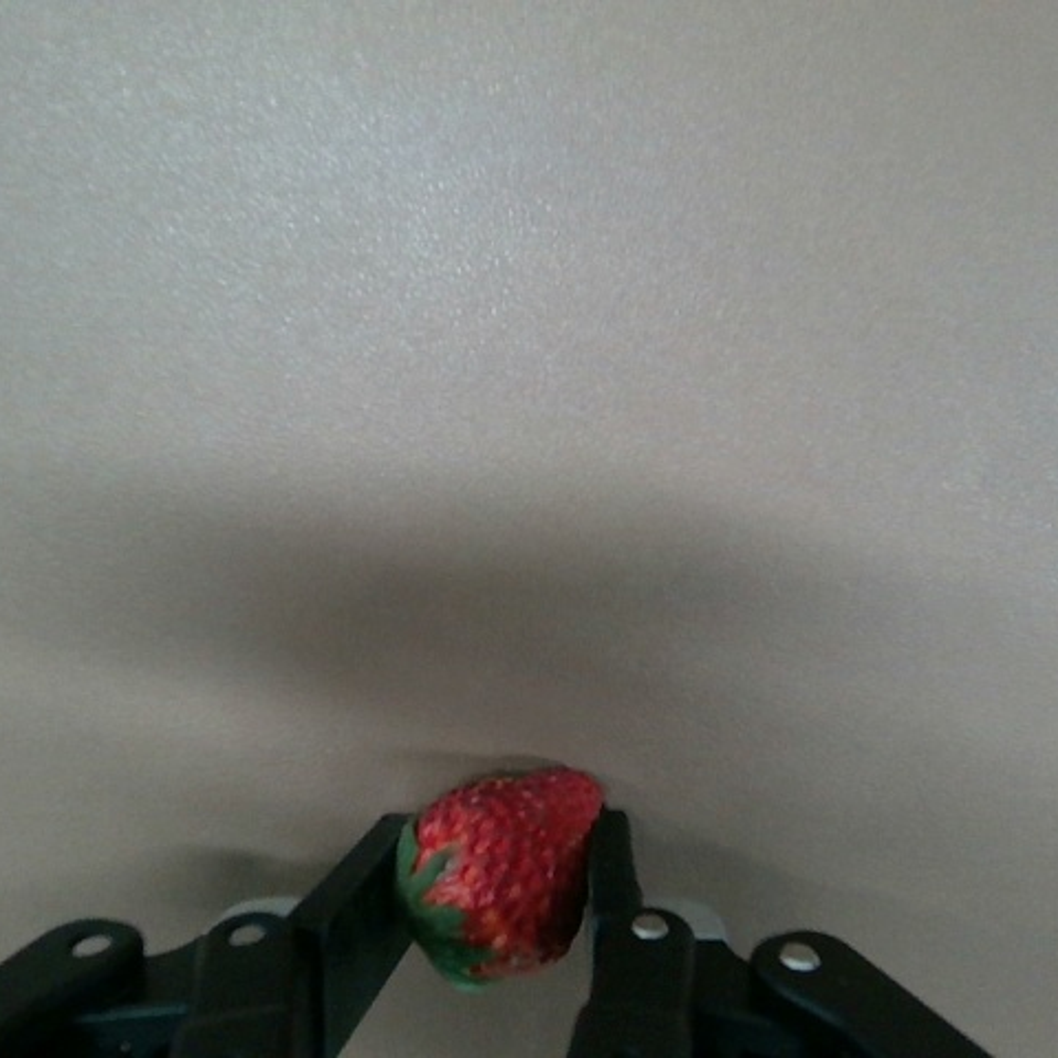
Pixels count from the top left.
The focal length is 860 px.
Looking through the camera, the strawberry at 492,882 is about 13.1 centimetres away.
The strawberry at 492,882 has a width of 3.0 centimetres.
